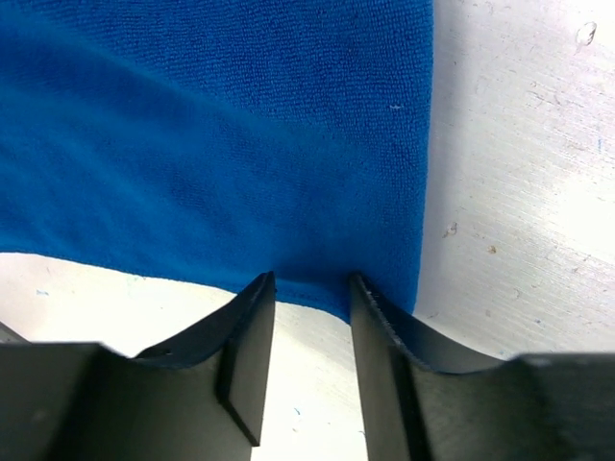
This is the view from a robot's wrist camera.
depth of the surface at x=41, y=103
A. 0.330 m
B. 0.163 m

B. 0.163 m

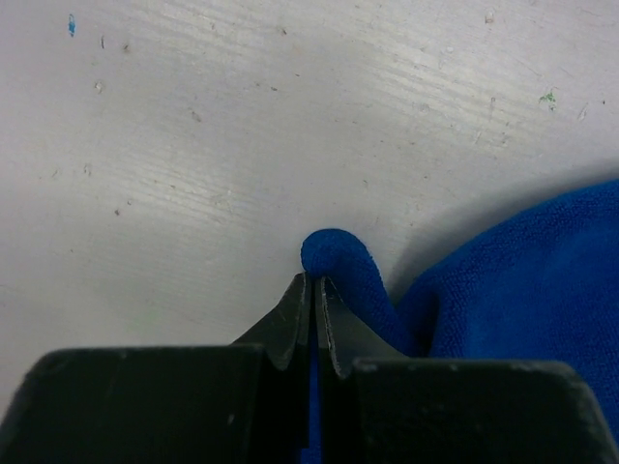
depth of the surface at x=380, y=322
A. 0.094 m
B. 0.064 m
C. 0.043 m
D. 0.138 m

D. 0.138 m

